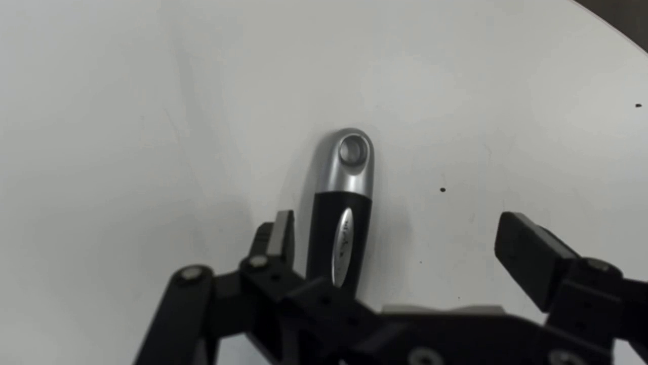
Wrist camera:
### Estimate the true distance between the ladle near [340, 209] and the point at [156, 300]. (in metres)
0.107 metres.

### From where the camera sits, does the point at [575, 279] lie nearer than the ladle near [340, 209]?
Yes.

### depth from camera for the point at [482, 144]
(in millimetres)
212 millimetres.

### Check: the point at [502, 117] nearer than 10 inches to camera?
Yes.

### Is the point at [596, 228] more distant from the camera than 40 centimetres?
No.

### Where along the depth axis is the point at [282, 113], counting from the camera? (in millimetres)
194 millimetres.

